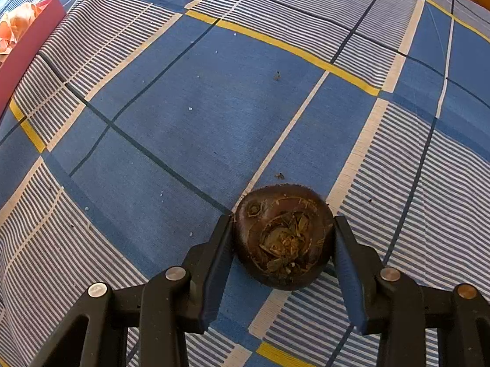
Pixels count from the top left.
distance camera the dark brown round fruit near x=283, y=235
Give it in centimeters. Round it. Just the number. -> 10
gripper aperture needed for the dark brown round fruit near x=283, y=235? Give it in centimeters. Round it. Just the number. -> 4
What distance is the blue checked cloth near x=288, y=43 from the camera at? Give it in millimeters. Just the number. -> 178
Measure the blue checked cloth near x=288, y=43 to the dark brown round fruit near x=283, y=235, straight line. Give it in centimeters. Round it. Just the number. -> 13
